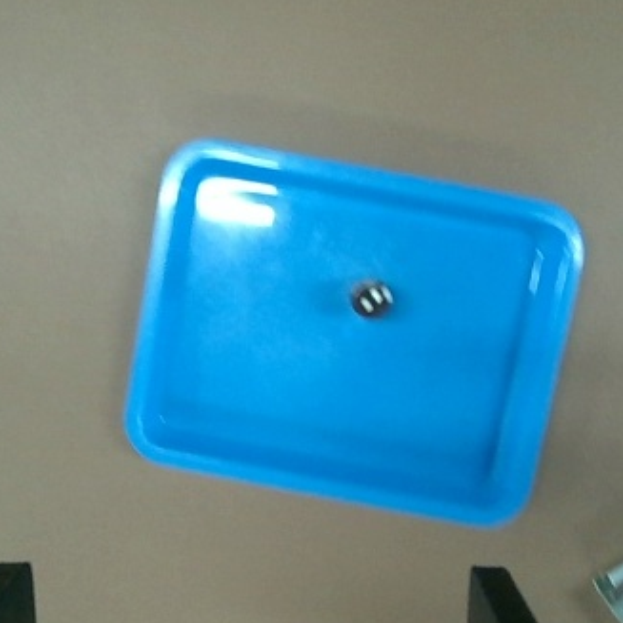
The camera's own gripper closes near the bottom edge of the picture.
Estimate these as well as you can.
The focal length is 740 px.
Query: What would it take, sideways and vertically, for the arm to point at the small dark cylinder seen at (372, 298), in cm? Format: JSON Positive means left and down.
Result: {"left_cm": -6.6, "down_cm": -5.0}
